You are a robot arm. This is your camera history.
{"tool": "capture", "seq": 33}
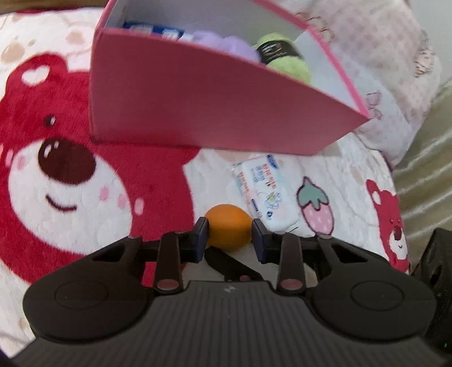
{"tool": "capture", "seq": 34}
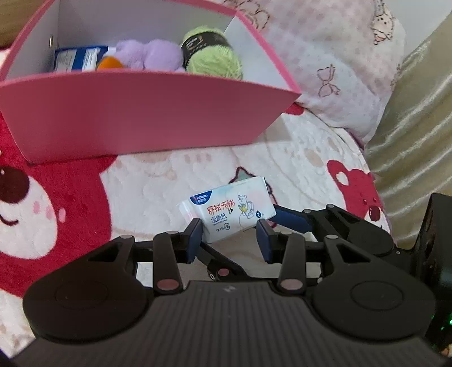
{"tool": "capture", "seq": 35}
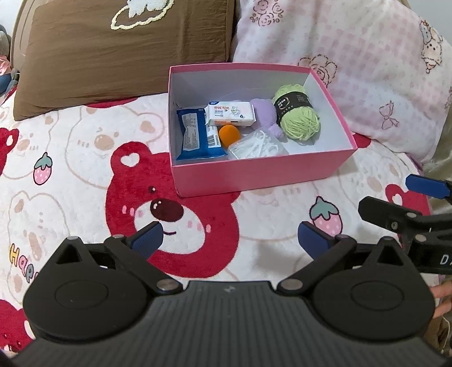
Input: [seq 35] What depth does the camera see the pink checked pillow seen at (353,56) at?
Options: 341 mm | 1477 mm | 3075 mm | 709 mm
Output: 341 mm
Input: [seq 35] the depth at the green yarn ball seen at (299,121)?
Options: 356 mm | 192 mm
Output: 356 mm
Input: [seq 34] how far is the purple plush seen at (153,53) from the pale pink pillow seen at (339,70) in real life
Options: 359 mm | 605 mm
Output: 359 mm
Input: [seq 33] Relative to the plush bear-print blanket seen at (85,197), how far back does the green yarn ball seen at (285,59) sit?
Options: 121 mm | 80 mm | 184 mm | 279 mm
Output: 121 mm
